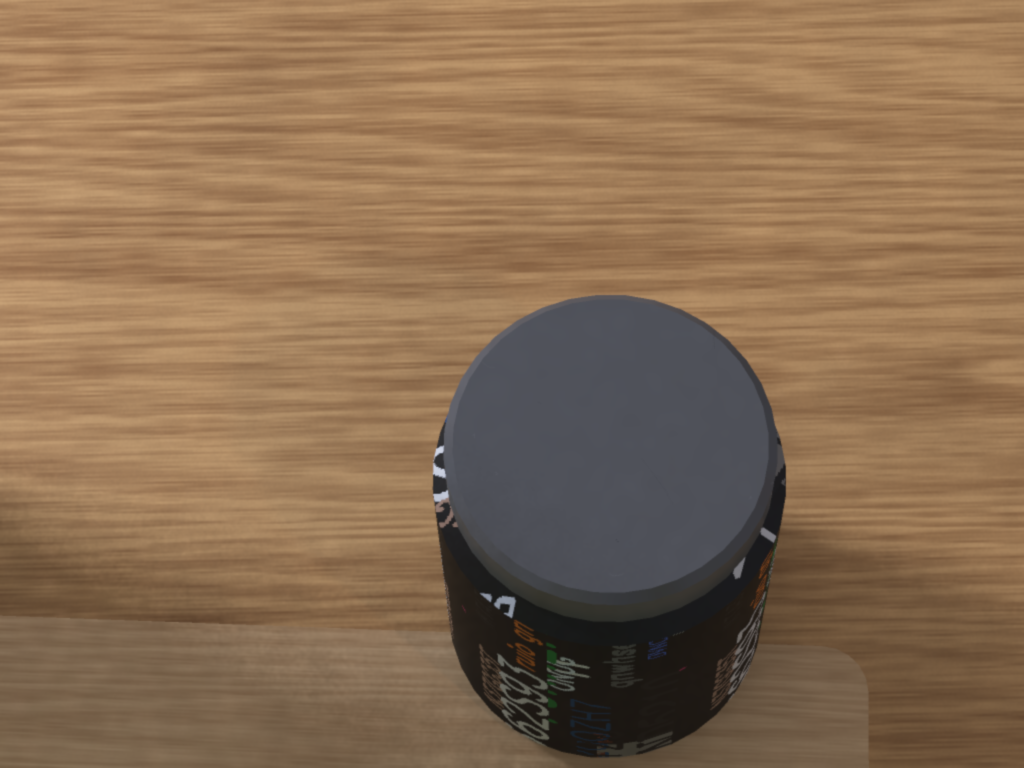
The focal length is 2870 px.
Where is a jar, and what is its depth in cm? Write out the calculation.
Pixel: (608, 523)
Edge pixels: (437, 526), (780, 526)
Size in the image = 780 - 437 = 343 px
True size ~ 7.3 cm
Distance = focal length * true size / size in the image = 2870 * 7.3 / 343 = 61.1 cm
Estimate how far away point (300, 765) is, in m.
0.69
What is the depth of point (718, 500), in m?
0.60
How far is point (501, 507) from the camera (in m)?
0.60
